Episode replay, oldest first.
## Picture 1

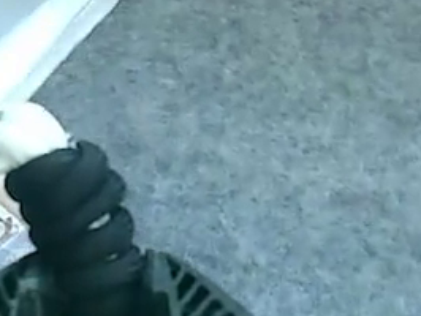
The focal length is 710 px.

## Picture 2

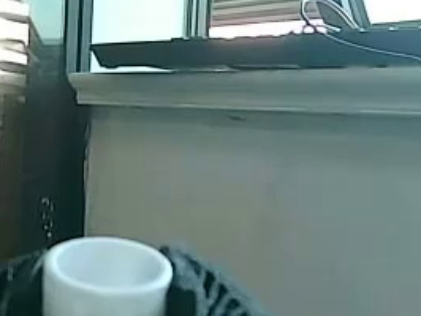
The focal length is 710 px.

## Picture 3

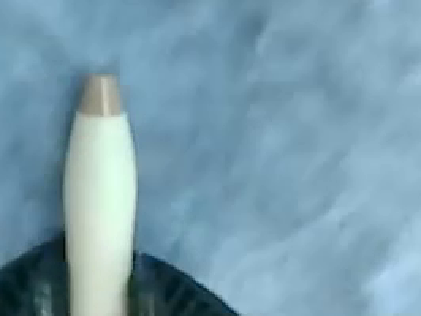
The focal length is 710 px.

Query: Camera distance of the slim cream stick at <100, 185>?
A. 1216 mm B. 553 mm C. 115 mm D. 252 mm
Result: C
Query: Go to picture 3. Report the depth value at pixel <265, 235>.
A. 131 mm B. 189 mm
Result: A
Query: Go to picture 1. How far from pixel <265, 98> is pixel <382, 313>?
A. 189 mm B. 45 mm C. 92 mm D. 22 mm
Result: C
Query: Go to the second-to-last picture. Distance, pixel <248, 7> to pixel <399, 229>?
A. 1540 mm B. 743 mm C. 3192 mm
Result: B
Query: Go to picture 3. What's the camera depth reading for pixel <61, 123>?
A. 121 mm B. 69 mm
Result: A
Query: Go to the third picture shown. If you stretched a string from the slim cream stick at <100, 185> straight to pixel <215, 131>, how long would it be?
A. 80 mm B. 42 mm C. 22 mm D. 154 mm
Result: C
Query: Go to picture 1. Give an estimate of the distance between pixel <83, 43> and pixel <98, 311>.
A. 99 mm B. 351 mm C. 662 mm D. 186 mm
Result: D
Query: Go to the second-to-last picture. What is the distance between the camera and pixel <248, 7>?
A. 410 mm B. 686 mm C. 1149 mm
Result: C
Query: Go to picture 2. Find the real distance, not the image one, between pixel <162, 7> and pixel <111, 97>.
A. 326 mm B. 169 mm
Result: B
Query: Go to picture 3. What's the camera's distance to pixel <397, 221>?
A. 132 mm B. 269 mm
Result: A
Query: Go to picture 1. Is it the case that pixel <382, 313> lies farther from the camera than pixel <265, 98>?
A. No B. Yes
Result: A
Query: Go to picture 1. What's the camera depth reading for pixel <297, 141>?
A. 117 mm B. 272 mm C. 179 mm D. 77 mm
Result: B
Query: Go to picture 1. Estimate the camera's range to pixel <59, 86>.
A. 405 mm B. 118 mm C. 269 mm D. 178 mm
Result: C
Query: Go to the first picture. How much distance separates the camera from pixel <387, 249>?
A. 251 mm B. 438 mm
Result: A
